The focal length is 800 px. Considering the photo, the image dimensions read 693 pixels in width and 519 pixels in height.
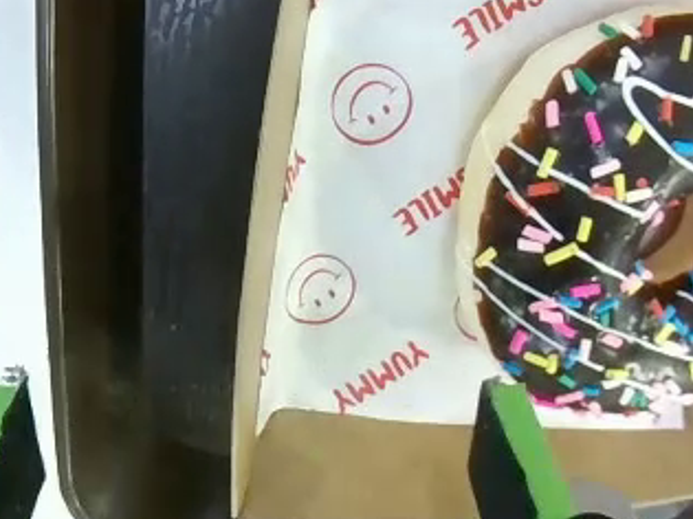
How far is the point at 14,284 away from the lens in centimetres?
39.8

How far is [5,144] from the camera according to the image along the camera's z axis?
365 millimetres

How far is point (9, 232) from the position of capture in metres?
0.39

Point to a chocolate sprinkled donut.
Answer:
(661,221)

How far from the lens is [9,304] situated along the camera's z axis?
0.40m
